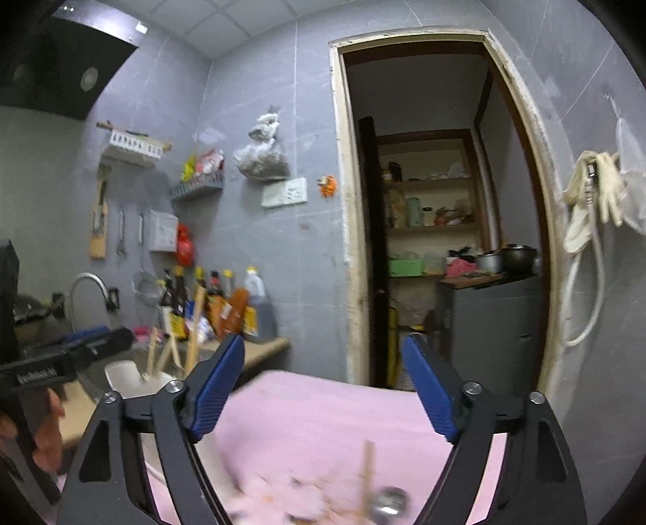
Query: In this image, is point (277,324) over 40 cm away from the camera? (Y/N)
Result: Y
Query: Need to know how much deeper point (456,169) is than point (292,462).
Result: ~146.4 cm
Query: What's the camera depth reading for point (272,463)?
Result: ~23.5 cm
